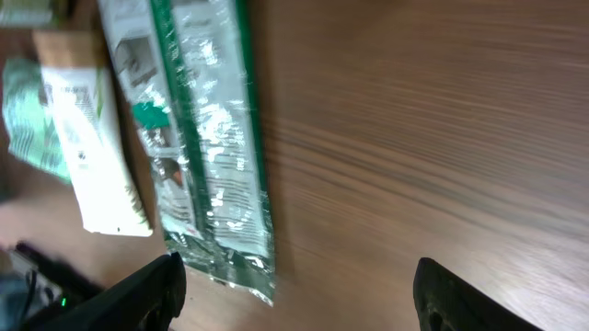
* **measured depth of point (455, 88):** 6.3 in.
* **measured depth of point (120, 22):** 9.0 in.
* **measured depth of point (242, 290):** 12.0 in.
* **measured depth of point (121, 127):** 11.9 in.
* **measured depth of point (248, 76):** 8.1 in.
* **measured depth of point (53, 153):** 12.8 in.
